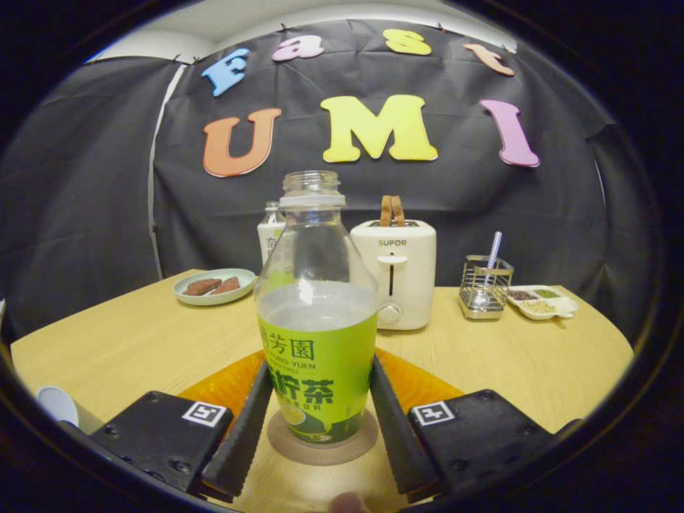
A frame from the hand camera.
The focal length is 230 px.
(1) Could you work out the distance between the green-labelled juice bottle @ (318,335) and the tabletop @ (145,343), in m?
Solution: Approx. 0.332 m.
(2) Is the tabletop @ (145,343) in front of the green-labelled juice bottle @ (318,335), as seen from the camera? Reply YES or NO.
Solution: NO.
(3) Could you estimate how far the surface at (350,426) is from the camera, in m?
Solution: Approx. 0.109 m.
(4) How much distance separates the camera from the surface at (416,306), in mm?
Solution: Approx. 315 mm.
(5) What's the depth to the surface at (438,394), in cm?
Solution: Approx. 7.8 cm.
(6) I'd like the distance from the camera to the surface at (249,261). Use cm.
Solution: Approx. 64.7 cm.
